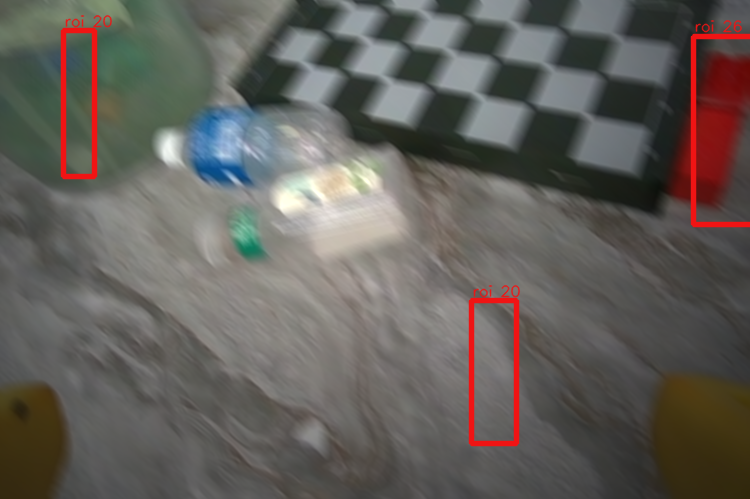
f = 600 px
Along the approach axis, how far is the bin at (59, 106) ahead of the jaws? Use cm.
It's 38.0 cm.
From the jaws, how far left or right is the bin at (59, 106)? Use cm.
Maybe 22.9 cm left.
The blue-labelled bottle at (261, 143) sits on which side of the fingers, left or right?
That's left.
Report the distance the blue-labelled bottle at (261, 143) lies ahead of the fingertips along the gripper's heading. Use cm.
Approx. 36.1 cm.
